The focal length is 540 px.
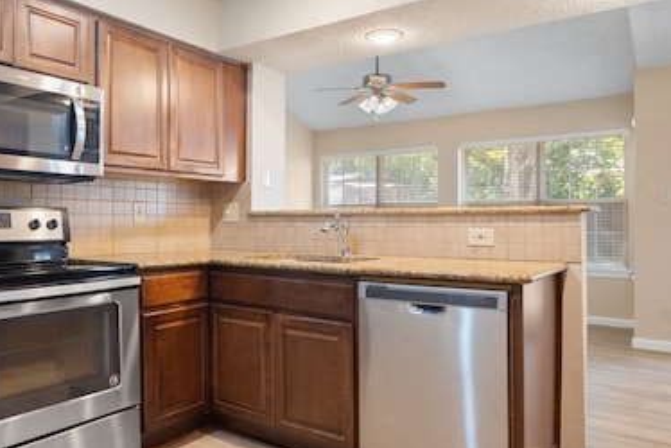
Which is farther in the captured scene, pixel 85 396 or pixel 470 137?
pixel 470 137

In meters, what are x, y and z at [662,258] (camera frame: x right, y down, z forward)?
(2.71, 0.28, 4.65)

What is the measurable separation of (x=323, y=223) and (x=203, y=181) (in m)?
0.85

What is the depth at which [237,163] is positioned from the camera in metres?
3.38

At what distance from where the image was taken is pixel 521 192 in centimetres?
634

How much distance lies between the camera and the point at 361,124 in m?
7.41

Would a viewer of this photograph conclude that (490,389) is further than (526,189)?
No

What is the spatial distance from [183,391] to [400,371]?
3.75 ft

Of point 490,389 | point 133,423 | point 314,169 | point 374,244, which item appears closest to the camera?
point 490,389

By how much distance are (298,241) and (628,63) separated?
151 inches

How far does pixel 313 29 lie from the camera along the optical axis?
2789mm

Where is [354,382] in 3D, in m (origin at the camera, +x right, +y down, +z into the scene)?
(0.07, 0.67, 2.32)

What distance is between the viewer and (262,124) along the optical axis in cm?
352

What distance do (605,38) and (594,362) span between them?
275 cm

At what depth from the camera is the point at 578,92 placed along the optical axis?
5.73 m

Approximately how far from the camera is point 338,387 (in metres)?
2.36

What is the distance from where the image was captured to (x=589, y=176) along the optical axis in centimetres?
596

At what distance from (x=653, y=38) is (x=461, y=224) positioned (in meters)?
2.83

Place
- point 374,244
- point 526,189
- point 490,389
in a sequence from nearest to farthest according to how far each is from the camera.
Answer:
point 490,389 < point 374,244 < point 526,189

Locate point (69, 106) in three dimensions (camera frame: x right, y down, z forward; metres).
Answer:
(-1.20, -0.53, 2.36)

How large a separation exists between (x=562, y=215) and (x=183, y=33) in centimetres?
217

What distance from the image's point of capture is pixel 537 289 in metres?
2.09

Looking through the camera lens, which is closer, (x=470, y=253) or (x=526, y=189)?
(x=470, y=253)
